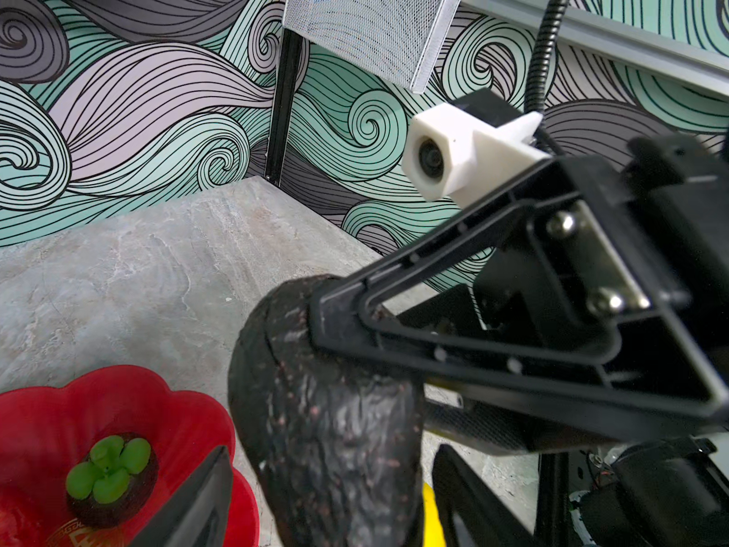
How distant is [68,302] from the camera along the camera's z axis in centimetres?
33.9

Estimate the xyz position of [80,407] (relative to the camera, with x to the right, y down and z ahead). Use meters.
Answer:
(-0.252, 0.111, 0.242)

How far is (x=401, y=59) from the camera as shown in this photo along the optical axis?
1.670 feet

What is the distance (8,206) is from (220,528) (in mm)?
553

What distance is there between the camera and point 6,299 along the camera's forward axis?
31.5 cm

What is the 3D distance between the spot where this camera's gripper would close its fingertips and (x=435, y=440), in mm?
339

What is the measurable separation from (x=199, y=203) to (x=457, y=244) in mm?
613

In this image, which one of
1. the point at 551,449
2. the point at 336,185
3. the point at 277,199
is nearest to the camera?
the point at 551,449

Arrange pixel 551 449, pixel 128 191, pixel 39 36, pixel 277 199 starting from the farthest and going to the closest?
1. pixel 277 199
2. pixel 128 191
3. pixel 39 36
4. pixel 551 449

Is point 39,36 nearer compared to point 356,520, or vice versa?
point 356,520

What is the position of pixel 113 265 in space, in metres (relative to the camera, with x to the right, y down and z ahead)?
(-0.359, -0.011, 0.401)

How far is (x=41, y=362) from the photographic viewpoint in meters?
0.284

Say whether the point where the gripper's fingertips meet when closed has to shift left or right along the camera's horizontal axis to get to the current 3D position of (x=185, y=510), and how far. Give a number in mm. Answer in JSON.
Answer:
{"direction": "left", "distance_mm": 28}

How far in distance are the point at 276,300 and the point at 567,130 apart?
58.7 cm

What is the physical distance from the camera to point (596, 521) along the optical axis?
342 mm

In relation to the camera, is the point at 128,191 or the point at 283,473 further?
the point at 128,191

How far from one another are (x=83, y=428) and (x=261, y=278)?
0.921ft

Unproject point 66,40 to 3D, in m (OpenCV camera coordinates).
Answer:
(-0.375, -0.274, 0.352)

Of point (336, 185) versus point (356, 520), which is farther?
point (336, 185)

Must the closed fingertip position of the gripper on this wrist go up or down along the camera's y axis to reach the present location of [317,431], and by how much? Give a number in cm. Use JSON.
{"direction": "up", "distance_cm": 2.0}

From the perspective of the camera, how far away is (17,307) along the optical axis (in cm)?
31.3

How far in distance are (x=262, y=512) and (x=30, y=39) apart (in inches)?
21.76

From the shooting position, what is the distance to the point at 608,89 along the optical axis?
481 mm

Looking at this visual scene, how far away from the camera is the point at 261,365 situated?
74 millimetres

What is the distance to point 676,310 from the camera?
0.069 metres

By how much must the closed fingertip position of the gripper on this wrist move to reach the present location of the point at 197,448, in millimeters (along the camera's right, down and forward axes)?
(-143, 97, 171)

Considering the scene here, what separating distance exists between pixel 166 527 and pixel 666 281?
113 mm
